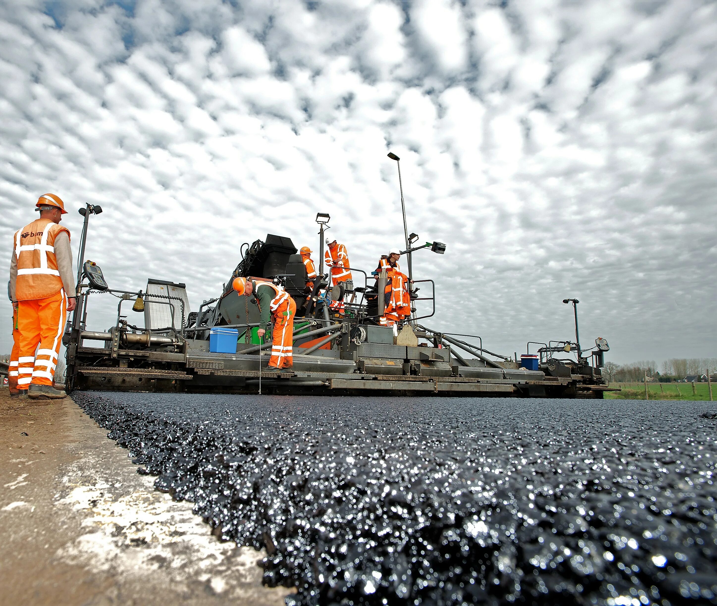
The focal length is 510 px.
the orange safety trousers @ (41,335) width estimate: 0.36 m
the worker in orange high-vis vest @ (41,295) width estimate: 0.55 m
the worker in orange high-vis vest @ (41,295) length: 1.78 m
